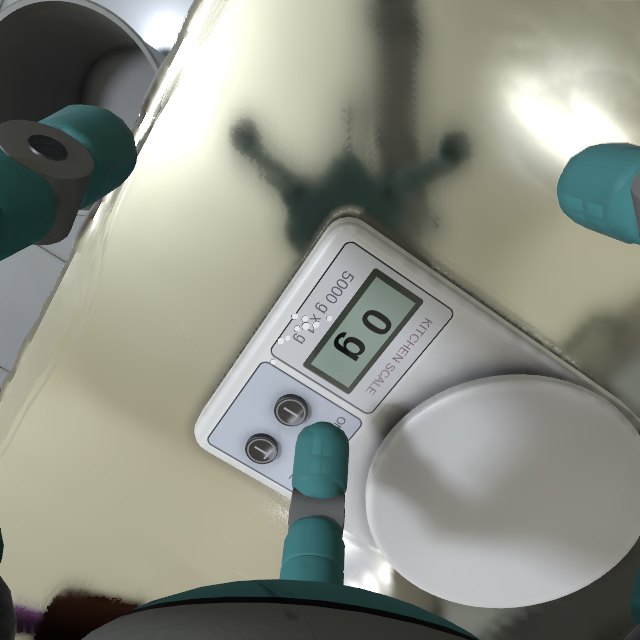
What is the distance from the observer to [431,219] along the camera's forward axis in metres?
0.248

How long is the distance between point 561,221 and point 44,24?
795mm

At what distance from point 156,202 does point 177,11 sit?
0.814 m

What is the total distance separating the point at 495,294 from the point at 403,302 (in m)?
0.054

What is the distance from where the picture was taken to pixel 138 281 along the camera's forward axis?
0.267m

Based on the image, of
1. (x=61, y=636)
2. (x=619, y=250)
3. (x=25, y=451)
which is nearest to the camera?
(x=619, y=250)

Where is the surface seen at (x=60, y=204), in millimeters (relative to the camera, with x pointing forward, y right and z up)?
(115, -57, 25)

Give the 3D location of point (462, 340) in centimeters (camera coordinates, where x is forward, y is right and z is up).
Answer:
(24.3, 6.6, -1.0)

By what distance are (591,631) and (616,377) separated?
18.4 centimetres

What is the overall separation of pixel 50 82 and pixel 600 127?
89.5cm

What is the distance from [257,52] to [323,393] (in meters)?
0.157

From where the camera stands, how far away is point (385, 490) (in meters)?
0.257

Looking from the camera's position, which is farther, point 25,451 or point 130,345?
point 25,451

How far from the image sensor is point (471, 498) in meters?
0.256

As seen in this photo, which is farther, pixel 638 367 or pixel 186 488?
pixel 186 488

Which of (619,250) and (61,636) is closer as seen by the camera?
(619,250)

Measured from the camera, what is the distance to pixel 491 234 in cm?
24.9

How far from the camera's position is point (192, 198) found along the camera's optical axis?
0.822ft

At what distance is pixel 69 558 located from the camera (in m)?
0.339

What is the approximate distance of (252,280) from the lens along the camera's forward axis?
0.264 m

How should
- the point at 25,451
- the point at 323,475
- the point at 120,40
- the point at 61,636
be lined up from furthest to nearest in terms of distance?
the point at 120,40
the point at 61,636
the point at 25,451
the point at 323,475

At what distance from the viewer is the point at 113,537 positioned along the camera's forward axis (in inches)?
13.00

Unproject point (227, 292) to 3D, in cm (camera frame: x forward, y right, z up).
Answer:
(26.7, -4.7, 1.4)
